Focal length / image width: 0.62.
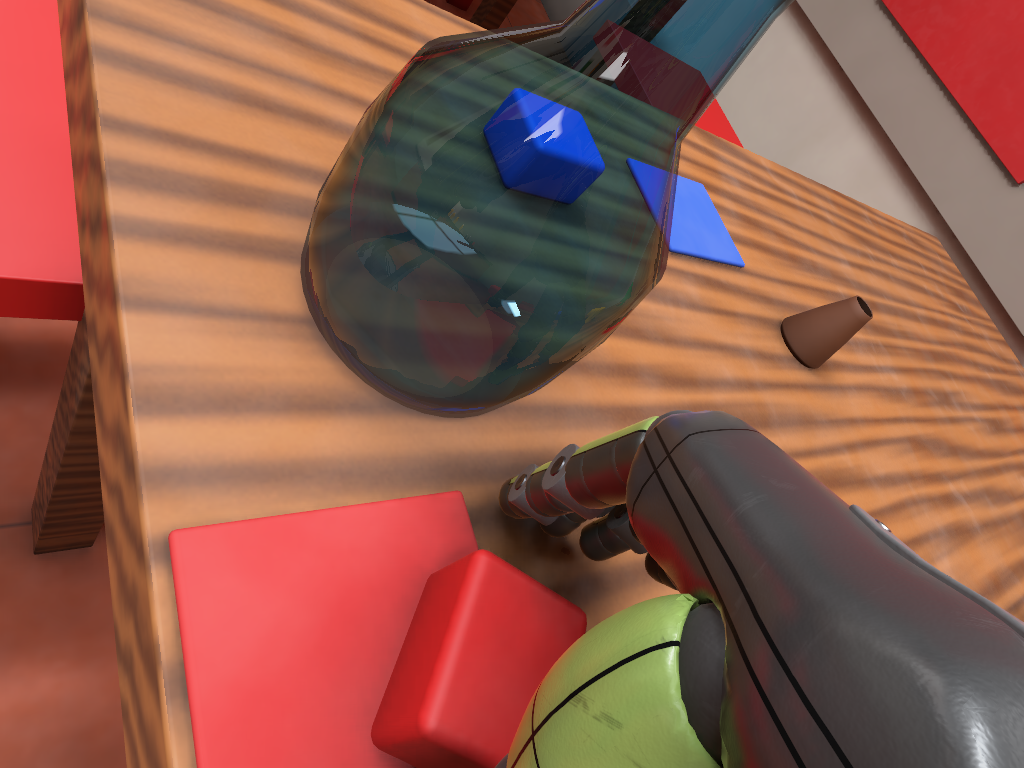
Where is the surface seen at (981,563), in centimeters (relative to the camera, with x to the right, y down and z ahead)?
(34.3, 13.1, 47.0)

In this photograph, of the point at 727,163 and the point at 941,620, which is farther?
the point at 727,163

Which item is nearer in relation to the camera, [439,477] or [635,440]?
[635,440]

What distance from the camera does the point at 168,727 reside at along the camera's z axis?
14.3 cm

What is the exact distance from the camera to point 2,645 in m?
0.72

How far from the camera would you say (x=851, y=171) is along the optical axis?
1.74 metres

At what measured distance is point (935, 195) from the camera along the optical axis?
1.55 m

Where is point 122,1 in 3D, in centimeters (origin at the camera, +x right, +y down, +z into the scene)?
(-14.2, -14.0, 23.5)

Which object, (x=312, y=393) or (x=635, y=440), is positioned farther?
(x=312, y=393)

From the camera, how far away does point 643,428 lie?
0.15 meters

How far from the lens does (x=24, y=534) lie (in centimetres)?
77.6

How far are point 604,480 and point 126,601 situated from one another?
131 millimetres

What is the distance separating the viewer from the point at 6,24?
513 mm

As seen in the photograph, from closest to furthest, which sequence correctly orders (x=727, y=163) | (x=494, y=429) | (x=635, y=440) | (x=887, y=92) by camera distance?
1. (x=635, y=440)
2. (x=494, y=429)
3. (x=727, y=163)
4. (x=887, y=92)

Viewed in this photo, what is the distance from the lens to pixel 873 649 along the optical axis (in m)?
0.07

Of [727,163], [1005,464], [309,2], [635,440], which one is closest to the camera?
[635,440]

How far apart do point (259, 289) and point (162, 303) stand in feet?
0.10

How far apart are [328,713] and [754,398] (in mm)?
300

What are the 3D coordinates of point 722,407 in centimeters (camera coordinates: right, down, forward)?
(11.6, 1.3, 35.4)

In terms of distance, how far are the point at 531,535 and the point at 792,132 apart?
1.98m

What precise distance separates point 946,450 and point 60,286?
2.287 ft

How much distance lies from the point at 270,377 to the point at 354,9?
0.735 ft

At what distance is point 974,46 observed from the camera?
1.48 metres
